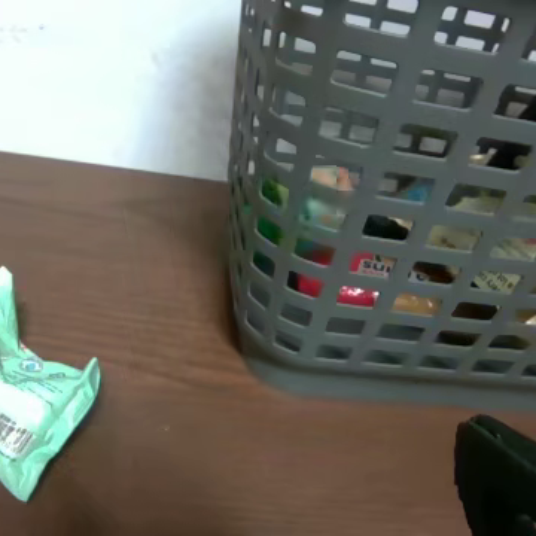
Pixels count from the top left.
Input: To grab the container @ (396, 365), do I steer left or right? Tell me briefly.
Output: Easy: right.
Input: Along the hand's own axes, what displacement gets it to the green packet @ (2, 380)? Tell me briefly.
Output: Go 11.6 cm left, 9.4 cm down and 13.3 cm forward.
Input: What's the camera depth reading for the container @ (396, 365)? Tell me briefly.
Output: Roughly 31.2 cm.
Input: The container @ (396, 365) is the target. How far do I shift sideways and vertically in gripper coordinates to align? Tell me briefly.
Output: You'd move 11.4 cm right and 12.1 cm down.
